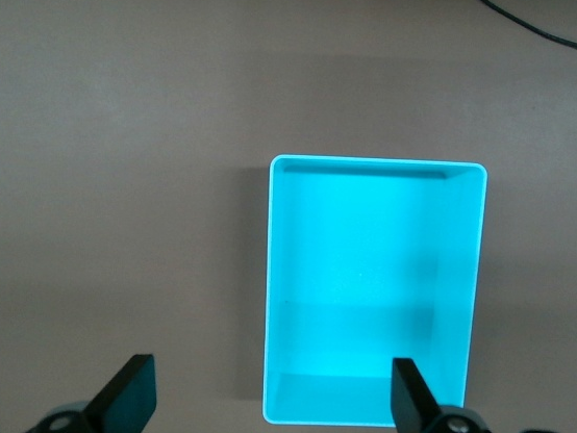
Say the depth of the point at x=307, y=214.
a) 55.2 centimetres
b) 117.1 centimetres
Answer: a
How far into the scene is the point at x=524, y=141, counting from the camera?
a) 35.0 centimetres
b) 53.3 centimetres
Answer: b
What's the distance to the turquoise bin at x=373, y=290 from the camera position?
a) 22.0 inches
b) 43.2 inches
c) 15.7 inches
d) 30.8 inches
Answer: a
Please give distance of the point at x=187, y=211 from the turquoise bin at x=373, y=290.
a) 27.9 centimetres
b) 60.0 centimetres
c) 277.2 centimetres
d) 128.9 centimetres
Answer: a
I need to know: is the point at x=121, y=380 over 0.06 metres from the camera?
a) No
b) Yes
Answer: b
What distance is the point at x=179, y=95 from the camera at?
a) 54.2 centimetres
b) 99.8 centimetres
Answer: a
